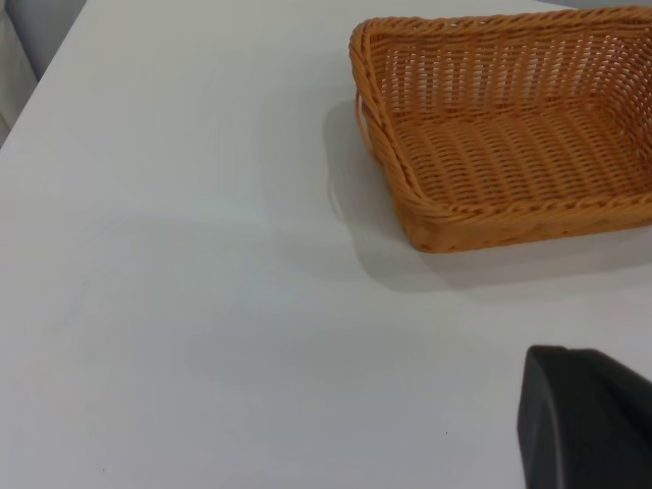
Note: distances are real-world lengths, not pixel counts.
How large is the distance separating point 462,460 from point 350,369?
0.092m

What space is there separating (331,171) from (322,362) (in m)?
0.171

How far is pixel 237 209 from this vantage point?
491 millimetres

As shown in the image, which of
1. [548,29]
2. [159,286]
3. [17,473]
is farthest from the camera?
[548,29]

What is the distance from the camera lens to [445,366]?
439mm

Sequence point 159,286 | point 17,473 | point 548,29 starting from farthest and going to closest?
1. point 548,29
2. point 159,286
3. point 17,473

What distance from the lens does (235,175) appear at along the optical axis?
0.509 m

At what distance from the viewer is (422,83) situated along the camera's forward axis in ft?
1.741

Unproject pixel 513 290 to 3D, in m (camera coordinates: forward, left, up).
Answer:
(0.480, -0.139, -0.030)

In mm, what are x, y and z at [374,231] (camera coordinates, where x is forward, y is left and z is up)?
(495, -33, 16)

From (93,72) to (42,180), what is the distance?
123 millimetres

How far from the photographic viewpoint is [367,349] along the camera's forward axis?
439 millimetres

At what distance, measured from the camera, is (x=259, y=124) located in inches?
21.34

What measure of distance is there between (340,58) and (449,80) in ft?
0.393

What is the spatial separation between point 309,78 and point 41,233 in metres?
0.270

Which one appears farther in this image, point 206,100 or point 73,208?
point 206,100

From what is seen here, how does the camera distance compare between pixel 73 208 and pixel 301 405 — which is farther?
pixel 73 208

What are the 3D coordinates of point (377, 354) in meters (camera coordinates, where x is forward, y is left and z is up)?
(0.438, -0.031, -0.072)

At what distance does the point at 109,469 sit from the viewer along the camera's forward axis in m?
0.380

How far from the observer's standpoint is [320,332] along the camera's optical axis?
443mm

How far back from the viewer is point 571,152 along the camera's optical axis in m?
0.545

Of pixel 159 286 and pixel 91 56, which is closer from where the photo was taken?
pixel 159 286

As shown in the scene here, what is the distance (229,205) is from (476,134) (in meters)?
0.223
